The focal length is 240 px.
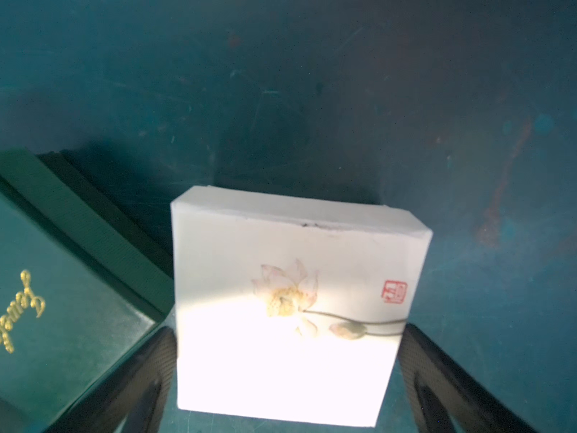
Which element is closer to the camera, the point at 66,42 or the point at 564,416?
the point at 66,42

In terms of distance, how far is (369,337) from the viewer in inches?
3.58

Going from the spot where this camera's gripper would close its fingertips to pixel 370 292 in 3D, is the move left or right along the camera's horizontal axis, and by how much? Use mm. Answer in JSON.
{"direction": "right", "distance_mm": 31}

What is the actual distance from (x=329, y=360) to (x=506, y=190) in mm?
107

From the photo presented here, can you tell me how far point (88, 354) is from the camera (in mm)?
98

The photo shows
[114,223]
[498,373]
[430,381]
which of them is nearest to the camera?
[430,381]

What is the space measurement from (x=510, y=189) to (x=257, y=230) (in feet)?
0.390

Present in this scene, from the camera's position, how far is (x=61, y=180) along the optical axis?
0.090 meters

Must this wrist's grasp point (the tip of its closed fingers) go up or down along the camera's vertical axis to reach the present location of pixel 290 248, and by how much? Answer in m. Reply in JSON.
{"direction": "up", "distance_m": 0.038}

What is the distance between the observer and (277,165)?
110 millimetres

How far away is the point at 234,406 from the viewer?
9.7 centimetres

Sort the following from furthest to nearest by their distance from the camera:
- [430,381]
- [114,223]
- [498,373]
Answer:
1. [498,373]
2. [114,223]
3. [430,381]

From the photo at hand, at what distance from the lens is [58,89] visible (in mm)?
100

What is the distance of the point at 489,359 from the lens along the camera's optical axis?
0.143m

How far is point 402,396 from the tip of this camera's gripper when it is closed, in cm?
10.3

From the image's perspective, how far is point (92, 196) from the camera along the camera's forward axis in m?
0.107

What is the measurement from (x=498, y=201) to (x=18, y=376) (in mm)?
225

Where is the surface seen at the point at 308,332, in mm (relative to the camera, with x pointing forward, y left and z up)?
(90, -7, -39)

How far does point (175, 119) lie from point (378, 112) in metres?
0.089

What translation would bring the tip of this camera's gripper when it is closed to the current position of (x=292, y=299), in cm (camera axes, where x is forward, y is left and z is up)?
(-1.1, -0.4, 2.1)

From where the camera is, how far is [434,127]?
0.349 ft

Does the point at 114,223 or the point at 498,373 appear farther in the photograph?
the point at 498,373

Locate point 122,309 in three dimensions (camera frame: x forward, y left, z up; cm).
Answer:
(9.2, 6.4, -3.3)

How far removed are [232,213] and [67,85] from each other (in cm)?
9.5

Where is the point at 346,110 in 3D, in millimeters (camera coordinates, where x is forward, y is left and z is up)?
(104, -25, 43)

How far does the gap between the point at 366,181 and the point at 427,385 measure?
7.4cm

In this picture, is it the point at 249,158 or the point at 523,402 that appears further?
the point at 523,402
